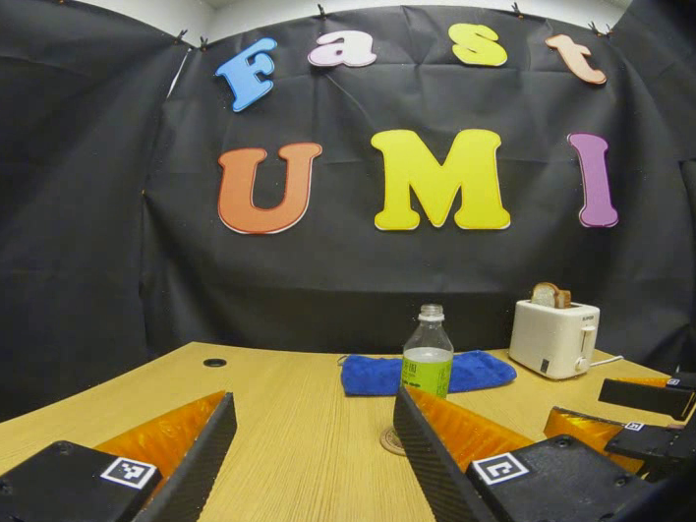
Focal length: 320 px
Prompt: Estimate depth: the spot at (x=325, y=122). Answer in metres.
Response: 0.788m

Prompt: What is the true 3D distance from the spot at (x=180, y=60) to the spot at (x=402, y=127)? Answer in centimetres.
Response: 95.7cm

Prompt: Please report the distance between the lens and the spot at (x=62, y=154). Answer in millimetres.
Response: 518mm

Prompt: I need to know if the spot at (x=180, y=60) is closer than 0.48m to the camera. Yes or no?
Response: no

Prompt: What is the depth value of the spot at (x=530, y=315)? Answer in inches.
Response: 22.3in

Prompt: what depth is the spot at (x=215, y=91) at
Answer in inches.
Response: 34.0in

